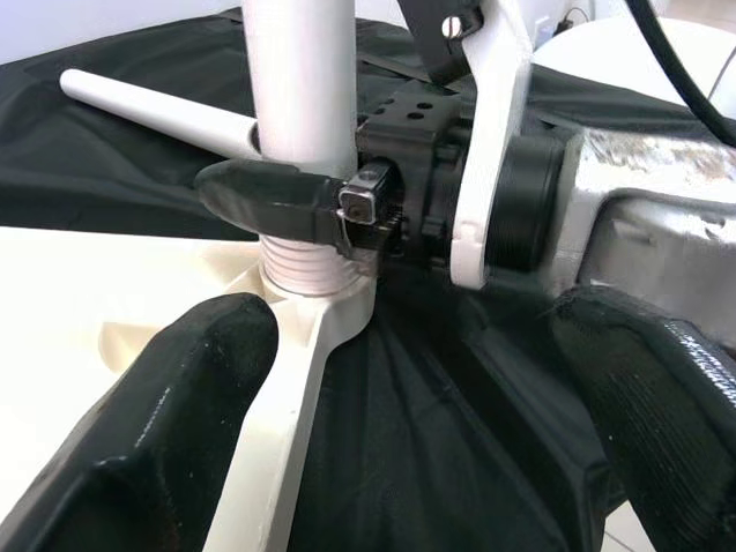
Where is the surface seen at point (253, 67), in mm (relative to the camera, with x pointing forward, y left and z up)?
(149, 37, 67)

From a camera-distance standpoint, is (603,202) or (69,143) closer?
(603,202)

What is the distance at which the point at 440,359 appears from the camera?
18.4 centimetres

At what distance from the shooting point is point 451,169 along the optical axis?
137 mm

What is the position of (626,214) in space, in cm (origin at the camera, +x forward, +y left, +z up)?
(11.3, -6.4, 1.5)

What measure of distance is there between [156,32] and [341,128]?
14.37 inches

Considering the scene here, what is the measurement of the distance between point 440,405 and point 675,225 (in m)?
0.099

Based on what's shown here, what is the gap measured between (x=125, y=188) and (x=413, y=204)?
17.3 cm

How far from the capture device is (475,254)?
13.4 cm

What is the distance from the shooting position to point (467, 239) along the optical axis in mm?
133

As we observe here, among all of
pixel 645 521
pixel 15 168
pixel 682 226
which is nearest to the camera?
pixel 645 521

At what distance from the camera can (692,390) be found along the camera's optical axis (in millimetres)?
61

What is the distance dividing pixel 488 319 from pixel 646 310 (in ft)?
0.403

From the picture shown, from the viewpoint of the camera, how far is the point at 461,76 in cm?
13.4

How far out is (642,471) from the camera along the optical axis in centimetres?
6.9

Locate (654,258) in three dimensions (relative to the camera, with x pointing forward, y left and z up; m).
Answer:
(0.112, -0.071, 0.004)

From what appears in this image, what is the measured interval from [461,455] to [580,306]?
9.0 cm

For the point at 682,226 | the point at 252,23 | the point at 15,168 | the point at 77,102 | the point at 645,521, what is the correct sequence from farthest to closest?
the point at 77,102 > the point at 15,168 > the point at 252,23 > the point at 682,226 > the point at 645,521

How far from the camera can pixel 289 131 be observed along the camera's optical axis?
0.152 metres

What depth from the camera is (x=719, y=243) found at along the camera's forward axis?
4.05 inches

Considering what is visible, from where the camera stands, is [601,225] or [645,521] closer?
[645,521]

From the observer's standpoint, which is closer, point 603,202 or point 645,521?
point 645,521

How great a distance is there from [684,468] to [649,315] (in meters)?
0.022
